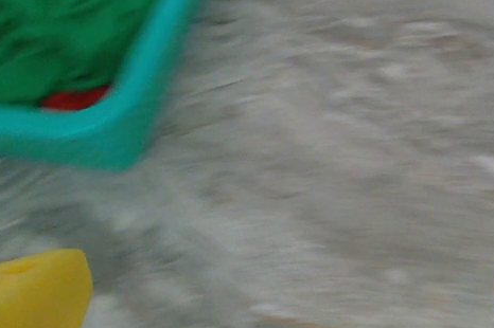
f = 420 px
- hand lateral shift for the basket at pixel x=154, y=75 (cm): left: 7.5
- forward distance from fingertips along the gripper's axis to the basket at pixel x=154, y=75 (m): 0.145
